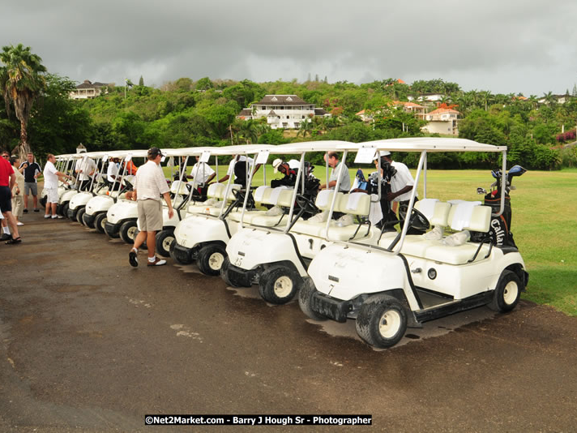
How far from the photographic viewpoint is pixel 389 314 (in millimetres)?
5135

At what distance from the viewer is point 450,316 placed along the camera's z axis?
6172 mm

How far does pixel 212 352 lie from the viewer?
16.6 ft

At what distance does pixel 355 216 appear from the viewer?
29.9 feet

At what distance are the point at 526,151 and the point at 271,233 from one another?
6325cm

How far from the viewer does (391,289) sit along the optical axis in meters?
5.25

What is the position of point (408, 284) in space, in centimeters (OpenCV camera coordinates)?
(120, 67, 533)

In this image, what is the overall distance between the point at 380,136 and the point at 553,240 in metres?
62.0

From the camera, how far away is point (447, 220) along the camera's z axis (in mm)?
6214

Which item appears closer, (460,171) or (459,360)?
(459,360)

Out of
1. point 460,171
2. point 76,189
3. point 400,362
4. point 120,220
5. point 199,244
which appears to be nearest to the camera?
point 400,362

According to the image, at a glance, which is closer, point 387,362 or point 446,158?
point 387,362

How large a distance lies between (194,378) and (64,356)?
1.41m

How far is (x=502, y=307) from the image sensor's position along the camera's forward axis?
6046 mm

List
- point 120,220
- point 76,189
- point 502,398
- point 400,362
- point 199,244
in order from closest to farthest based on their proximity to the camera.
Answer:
point 502,398 < point 400,362 < point 199,244 < point 120,220 < point 76,189

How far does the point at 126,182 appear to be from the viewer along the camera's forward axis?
1272 cm

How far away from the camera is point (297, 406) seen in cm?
396

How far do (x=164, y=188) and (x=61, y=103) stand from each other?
1699 inches

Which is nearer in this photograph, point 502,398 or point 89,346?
point 502,398

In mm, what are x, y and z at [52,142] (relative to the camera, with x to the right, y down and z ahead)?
(-20034, -6289, 45254)

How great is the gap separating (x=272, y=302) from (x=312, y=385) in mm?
2290

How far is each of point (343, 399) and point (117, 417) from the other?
1.66 m

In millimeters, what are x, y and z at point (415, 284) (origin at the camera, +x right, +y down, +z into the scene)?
(1378, 735, 5821)
